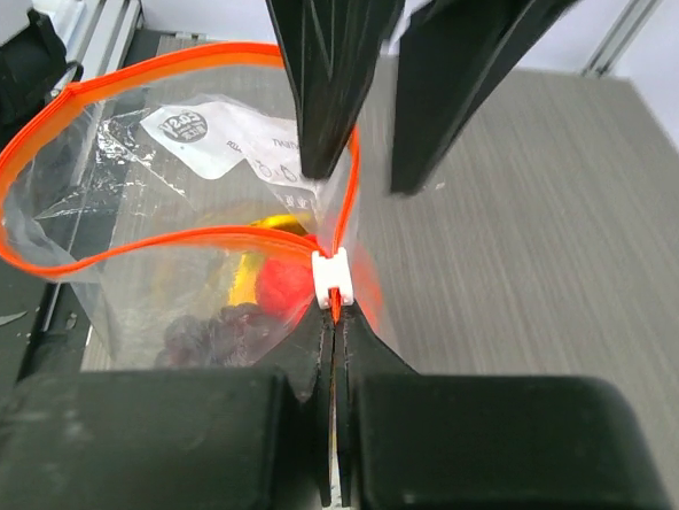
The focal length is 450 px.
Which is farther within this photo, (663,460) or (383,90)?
(383,90)

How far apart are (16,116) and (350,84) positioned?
344 mm

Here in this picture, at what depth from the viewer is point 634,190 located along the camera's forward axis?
0.551 metres

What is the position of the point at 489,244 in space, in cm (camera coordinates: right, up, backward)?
(15.7, 1.1, -47.0)

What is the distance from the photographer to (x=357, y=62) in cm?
13.1

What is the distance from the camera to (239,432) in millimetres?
34

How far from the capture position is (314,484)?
6.9 centimetres

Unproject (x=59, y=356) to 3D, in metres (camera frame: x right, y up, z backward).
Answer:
(-0.220, -0.080, -0.353)

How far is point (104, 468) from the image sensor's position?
0.102 feet

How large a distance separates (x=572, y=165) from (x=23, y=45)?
1.900 feet

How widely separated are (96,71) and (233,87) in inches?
6.21

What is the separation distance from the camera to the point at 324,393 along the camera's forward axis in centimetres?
7.7

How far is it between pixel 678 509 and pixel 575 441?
1.460 feet

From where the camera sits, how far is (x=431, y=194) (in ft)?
1.631

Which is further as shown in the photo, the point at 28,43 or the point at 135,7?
the point at 135,7

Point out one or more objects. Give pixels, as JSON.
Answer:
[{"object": "zip-top bag", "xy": [114, 187]}]

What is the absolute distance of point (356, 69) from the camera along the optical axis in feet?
0.433

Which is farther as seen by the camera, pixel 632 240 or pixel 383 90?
pixel 383 90
